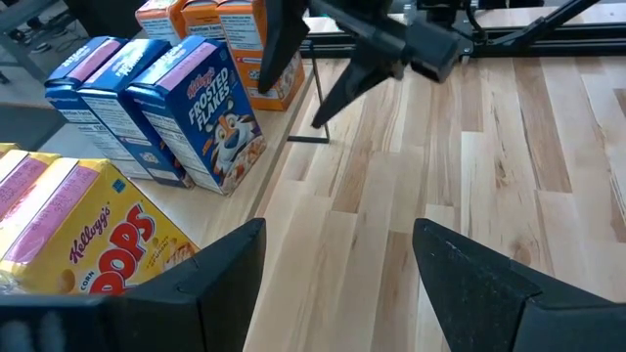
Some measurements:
After exchanging the two side halves of this picture, would the left half contain the orange box at x=159, y=16?
a: yes
b: no
=> b
Stitching this image onto the left end of a panorama, would the blue cereal box at x=188, y=92 sit nearer the stitch line than the far edge?
a: yes
b: no
=> b
